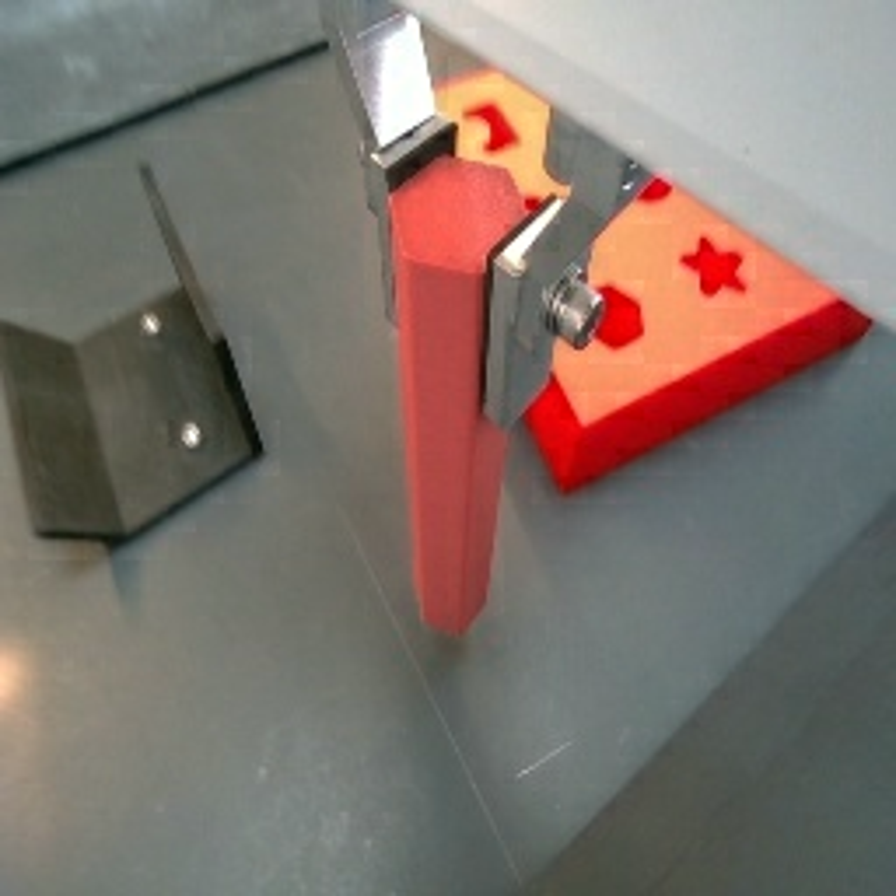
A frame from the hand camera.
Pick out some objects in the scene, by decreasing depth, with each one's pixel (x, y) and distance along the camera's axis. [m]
black metal bracket: [117, 428]; 0.311 m
red shape sorting board: [701, 316]; 0.293 m
red shape sorting board: [446, 222]; 0.128 m

